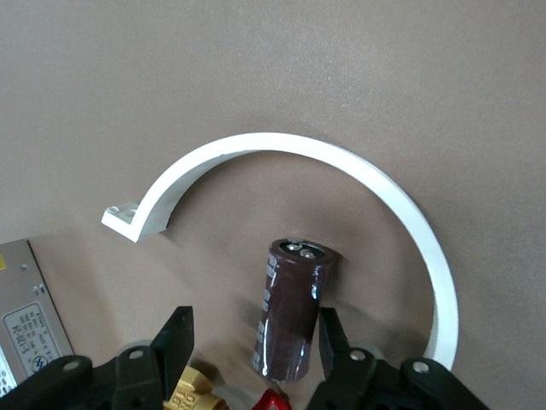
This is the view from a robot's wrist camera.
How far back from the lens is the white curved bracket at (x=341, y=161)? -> Around 13.1 centimetres.
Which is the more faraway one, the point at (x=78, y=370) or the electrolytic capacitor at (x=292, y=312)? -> The electrolytic capacitor at (x=292, y=312), it's more distant.
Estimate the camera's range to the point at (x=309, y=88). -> The depth is 15.2 centimetres.
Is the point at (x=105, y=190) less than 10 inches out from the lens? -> yes
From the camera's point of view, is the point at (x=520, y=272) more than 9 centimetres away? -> yes
